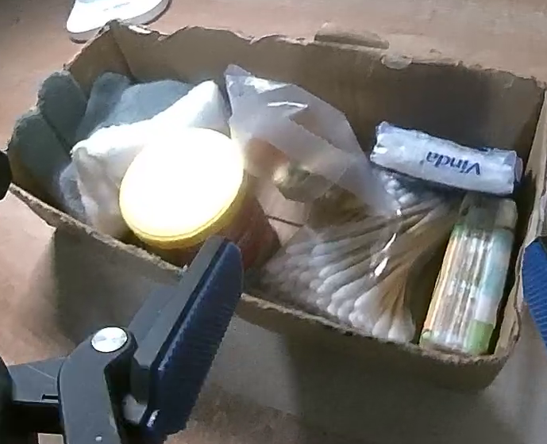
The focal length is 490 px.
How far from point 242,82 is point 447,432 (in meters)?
0.186

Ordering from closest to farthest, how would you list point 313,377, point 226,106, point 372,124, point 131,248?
1. point 131,248
2. point 313,377
3. point 372,124
4. point 226,106

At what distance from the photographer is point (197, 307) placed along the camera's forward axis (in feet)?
0.327

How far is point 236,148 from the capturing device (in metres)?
0.201

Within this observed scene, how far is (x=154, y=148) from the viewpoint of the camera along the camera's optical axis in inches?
8.54

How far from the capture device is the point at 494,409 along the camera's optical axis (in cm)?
18.1

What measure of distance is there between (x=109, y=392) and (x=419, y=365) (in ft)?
0.385

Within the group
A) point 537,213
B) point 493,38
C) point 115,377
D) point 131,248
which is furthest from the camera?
point 493,38

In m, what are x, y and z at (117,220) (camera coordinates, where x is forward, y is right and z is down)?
(0.226, -0.075, 0.002)

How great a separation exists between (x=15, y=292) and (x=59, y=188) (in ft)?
0.259

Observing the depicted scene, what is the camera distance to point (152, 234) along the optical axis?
193 millimetres

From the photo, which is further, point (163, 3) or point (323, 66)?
point (163, 3)

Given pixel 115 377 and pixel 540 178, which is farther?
pixel 540 178

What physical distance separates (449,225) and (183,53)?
17.5 cm

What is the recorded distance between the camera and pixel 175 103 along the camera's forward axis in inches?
9.82

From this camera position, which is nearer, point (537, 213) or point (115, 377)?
point (115, 377)

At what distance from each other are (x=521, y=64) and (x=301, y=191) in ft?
0.618

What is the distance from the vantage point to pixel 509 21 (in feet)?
0.988

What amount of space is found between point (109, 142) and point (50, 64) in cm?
24.4

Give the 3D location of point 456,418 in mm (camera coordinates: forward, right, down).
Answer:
(185, 71, 86)

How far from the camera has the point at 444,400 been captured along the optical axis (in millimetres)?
190

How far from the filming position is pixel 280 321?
178 millimetres

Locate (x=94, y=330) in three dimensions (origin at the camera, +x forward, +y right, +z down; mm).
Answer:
(251, -98, 62)
